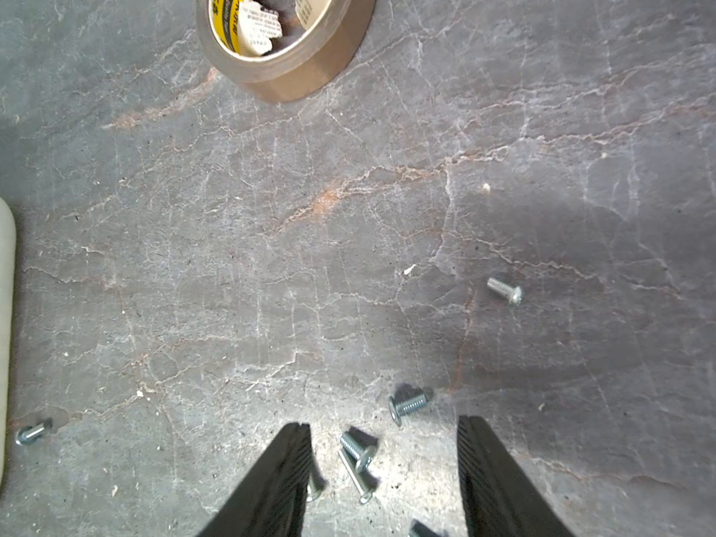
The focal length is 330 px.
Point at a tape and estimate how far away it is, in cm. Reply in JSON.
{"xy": [309, 75], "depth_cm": 16.5}
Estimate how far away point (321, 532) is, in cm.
15.0
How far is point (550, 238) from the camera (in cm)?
13.3
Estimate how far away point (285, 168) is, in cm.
17.7
